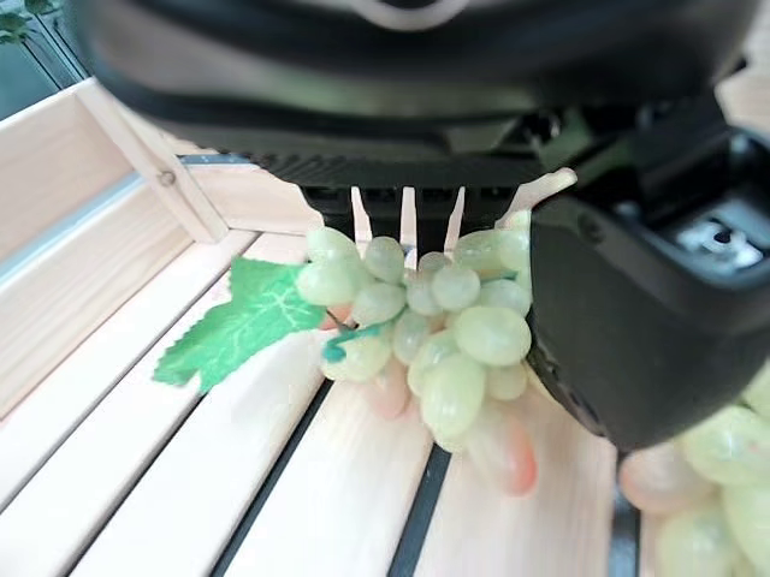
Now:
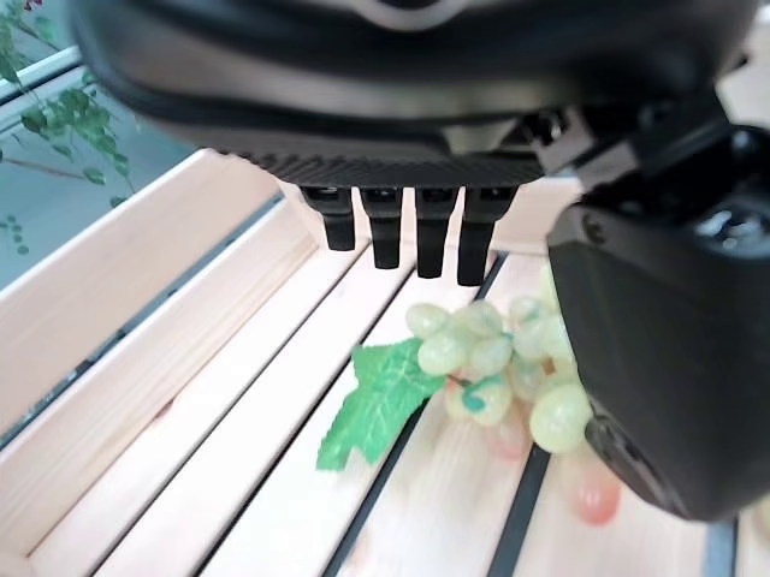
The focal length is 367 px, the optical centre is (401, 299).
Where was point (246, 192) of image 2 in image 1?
[81, 168]
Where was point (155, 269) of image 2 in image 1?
out of view
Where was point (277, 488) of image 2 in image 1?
[99, 557]
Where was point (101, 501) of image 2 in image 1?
out of view
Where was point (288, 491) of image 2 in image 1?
[113, 559]
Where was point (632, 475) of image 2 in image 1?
moved
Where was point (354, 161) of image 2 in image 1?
on the gripper
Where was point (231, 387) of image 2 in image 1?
[53, 421]
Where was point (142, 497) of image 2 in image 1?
out of view
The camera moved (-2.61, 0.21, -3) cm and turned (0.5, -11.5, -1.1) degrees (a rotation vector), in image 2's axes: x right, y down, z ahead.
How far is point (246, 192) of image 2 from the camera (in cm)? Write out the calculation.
Same point in image 1: (81, 168)
Lens distortion: small
Without the rotation = (81, 168) rotated by (-0.5, 11.5, 1.1) degrees = (195, 184)
Parallax in x = 195 - 246 = -51 px
Pixels from centre = 195 - 401 = -206 px
Depth = (focal length * move right - pixels from centre * move ahead) / parallax = (367 * (-2.61) - (-206) * (-3)) / (-51) = (-957.87 - 618) / (-51) = -1575.87 / (-51) = 30.9 cm
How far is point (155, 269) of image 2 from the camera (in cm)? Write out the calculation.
Same point in image 1: out of view, so can't triangulate
Depth by eye ≈ 27.2 cm
